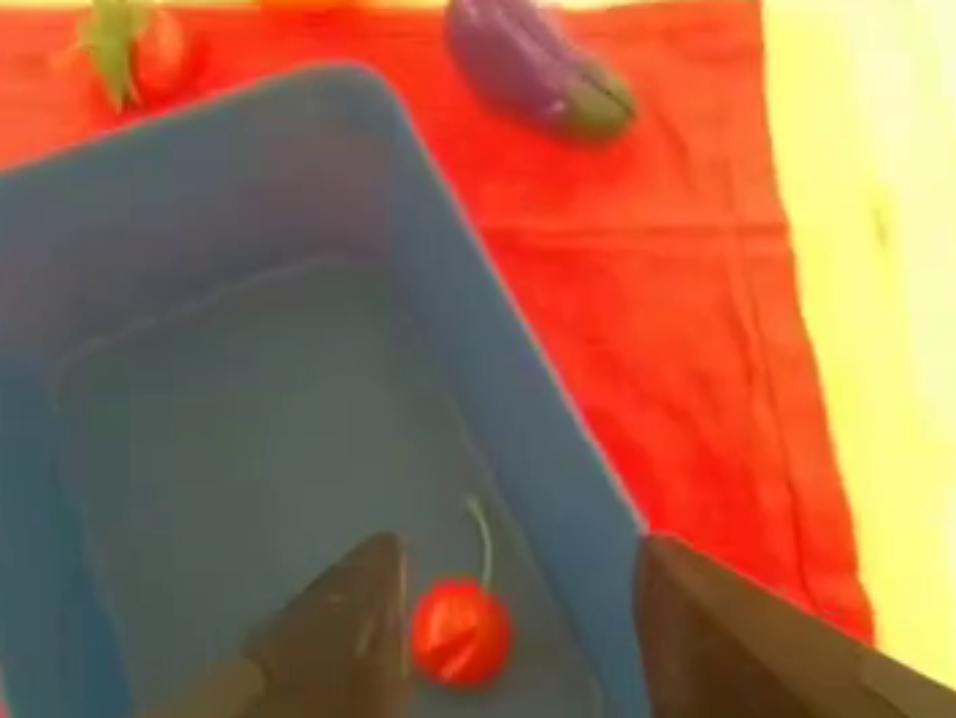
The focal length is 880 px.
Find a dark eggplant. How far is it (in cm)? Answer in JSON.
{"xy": [532, 74], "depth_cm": 28.6}
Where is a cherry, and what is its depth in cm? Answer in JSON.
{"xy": [461, 627], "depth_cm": 21.4}
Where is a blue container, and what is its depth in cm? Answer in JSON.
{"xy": [236, 372], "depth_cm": 26.6}
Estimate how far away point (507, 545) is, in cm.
24.3
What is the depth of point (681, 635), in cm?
9.1
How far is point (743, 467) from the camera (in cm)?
25.3
